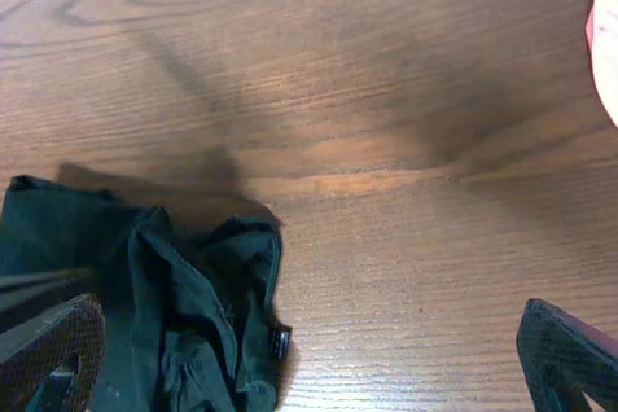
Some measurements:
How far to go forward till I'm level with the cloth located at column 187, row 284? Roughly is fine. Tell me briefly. 14 cm or so.
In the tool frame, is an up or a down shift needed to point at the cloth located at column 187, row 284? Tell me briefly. It's down in the gripper's frame.
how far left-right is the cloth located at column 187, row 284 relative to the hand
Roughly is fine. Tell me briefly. 8 cm left, roughly.
